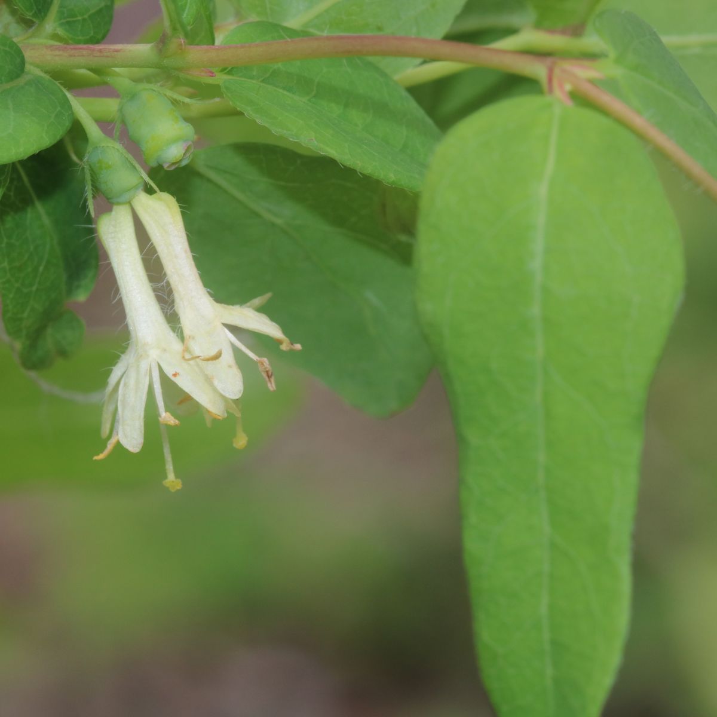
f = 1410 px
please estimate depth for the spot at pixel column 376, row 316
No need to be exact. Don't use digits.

one hundred fourteen millimetres

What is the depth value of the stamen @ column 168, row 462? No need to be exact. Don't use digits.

eighty-eight millimetres

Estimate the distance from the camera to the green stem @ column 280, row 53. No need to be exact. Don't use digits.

seventy-seven millimetres

